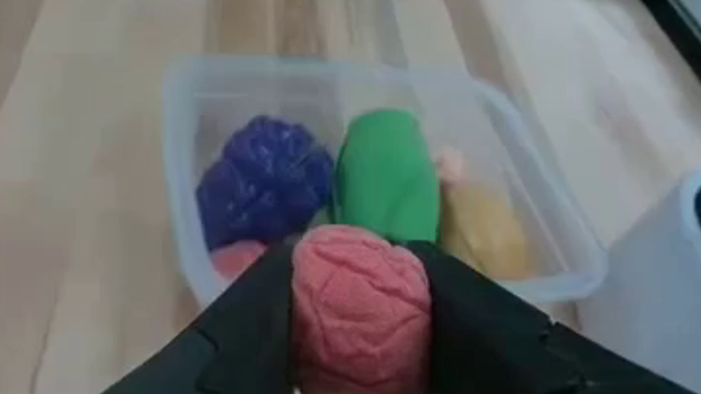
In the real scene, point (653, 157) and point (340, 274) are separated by 15.9 inches, point to point.
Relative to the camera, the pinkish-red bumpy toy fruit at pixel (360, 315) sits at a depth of 3.4 inches.
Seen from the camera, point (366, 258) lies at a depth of 3.7 inches.
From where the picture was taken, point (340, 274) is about 3.6 inches away.
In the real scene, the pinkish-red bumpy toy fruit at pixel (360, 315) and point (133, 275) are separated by 7.1 inches, point to point.
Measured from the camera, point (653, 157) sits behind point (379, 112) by 5.9 inches.
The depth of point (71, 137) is 10.8 inches.
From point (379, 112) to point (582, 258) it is 4.1 inches.
